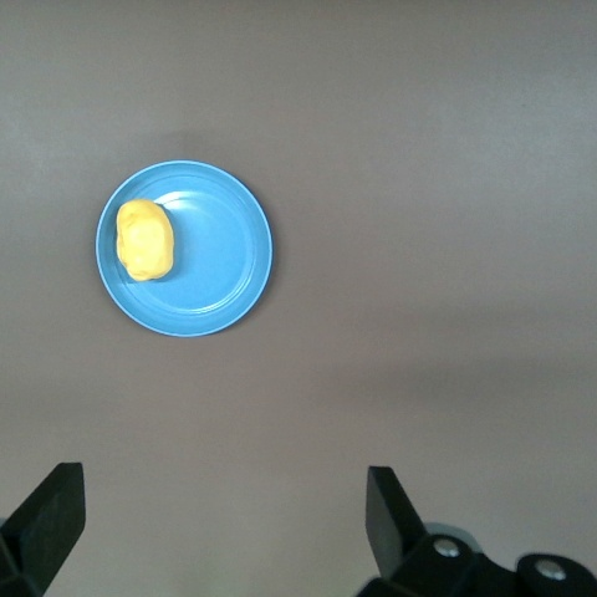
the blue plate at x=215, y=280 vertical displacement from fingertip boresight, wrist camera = 3.6 cm up
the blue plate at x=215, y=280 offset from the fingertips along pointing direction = 40.7 cm
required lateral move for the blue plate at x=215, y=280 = left
